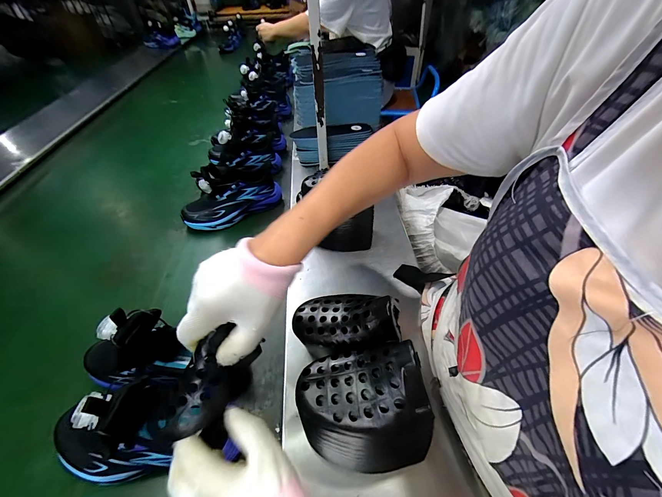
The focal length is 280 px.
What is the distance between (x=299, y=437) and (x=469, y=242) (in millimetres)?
636

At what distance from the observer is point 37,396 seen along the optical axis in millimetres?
396

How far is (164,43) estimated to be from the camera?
163.6 centimetres

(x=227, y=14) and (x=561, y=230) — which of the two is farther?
(x=227, y=14)

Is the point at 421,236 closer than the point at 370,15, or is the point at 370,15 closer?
the point at 421,236

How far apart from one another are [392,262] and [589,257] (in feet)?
1.193

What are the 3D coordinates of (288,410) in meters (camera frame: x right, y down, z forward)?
(-0.053, 0.203, 0.356)

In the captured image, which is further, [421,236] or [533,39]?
[421,236]

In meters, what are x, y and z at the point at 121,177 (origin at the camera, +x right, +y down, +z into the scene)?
(-0.772, -0.263, 1.046)

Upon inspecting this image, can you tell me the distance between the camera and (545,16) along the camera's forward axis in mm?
198

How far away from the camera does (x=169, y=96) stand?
1146mm

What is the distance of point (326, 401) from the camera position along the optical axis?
10.62 inches

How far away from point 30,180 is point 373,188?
43.22 inches

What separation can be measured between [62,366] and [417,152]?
59.0 centimetres

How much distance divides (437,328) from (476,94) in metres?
0.273

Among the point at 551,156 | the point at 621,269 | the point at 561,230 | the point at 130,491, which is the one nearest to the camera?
the point at 621,269

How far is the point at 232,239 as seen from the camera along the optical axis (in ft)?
2.086

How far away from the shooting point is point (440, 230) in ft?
2.532

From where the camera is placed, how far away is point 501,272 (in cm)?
20.2

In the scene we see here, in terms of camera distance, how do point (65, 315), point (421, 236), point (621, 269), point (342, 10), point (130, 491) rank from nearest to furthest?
1. point (621, 269)
2. point (130, 491)
3. point (65, 315)
4. point (421, 236)
5. point (342, 10)

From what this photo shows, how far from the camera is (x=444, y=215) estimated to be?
30.42 inches

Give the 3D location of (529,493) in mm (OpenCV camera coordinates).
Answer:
(148, 184, 213)

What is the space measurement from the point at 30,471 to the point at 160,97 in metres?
1.187
